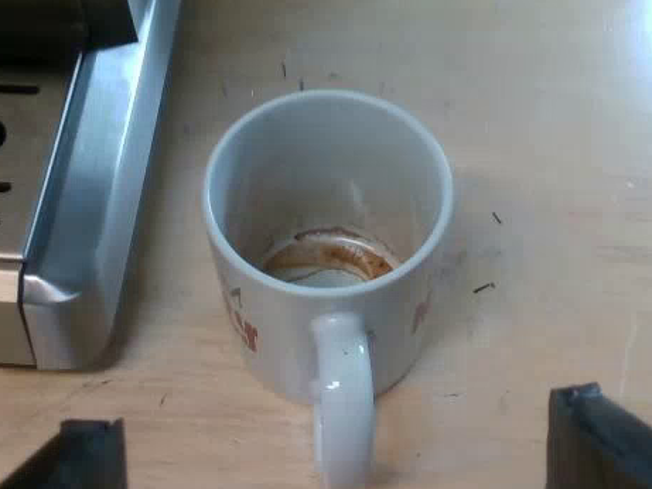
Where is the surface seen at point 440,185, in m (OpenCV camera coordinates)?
(0.038, -0.019, 0.286)

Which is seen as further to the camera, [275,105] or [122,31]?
[122,31]

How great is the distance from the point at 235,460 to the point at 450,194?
0.439 ft

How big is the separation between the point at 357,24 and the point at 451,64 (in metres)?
0.05

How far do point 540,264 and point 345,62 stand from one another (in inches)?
5.68

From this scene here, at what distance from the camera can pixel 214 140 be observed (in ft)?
1.35

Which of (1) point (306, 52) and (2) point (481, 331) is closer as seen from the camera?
(2) point (481, 331)

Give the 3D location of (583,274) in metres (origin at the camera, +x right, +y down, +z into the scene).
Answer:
(0.111, 0.013, 0.374)

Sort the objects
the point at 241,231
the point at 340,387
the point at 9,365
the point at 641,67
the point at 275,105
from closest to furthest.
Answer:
the point at 340,387 < the point at 275,105 < the point at 241,231 < the point at 9,365 < the point at 641,67

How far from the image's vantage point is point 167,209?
1.279ft

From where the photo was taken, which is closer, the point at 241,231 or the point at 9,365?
the point at 241,231

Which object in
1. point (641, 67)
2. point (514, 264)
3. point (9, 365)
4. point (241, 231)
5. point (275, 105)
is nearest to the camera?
point (275, 105)

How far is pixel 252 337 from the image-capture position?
12.00 inches

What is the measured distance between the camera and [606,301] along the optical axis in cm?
36.8

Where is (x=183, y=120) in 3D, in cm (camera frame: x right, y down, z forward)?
(-6.9, -5.9, 41.7)

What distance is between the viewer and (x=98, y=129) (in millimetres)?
346

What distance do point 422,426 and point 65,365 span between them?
0.462ft

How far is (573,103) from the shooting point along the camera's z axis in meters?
0.42

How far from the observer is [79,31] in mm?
367

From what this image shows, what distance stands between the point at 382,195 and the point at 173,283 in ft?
0.33

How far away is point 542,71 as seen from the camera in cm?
43.6

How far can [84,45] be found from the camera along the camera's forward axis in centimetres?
36.6

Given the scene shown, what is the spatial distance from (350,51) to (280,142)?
0.481 ft
